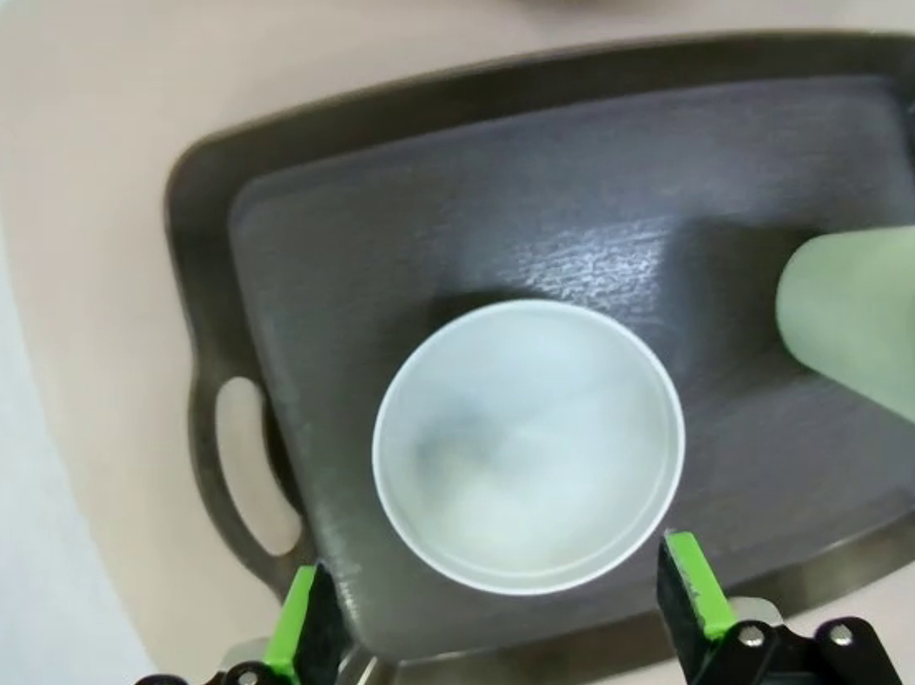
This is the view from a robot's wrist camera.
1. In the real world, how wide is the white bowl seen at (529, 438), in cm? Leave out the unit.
12.6
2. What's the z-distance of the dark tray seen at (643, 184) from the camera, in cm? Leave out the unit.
25.8
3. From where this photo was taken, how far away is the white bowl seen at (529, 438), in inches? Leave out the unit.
10.0
